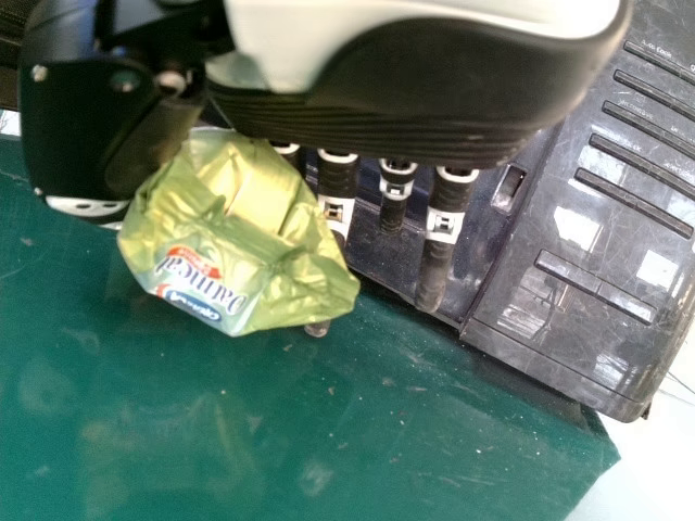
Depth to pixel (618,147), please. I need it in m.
0.161 m
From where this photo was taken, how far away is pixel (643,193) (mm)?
159 mm
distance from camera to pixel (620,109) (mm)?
160 mm
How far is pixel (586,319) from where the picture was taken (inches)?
6.7 in
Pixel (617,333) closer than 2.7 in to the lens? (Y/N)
N
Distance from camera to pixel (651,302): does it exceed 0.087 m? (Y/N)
Y
